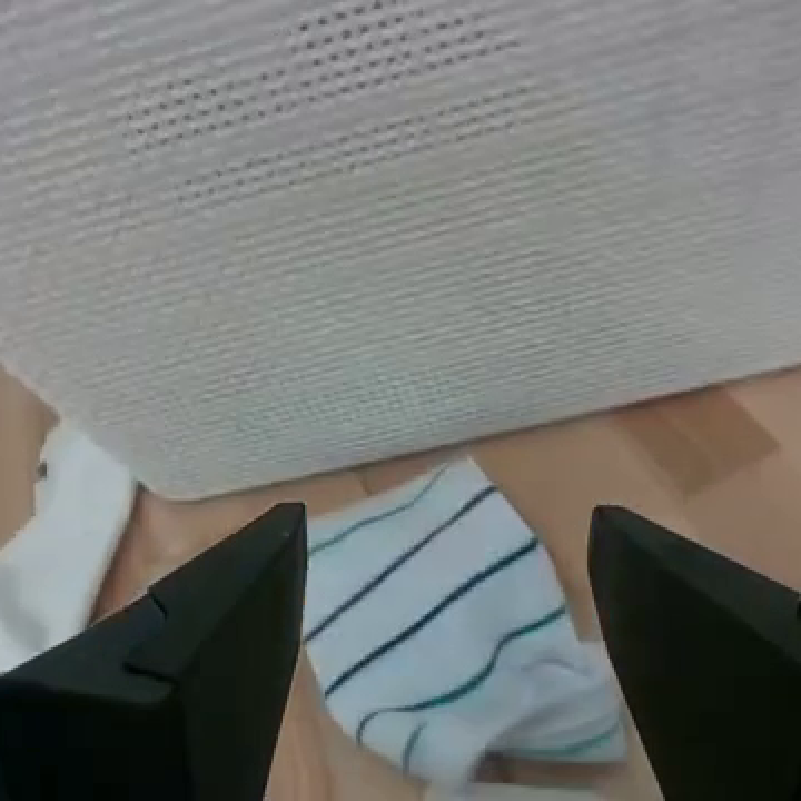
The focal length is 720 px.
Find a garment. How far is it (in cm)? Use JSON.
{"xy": [459, 670], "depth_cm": 20.4}
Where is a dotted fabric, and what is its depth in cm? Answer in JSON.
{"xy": [330, 234], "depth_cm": 18.5}
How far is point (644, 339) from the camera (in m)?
0.23
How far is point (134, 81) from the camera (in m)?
0.15
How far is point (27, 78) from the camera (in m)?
0.14
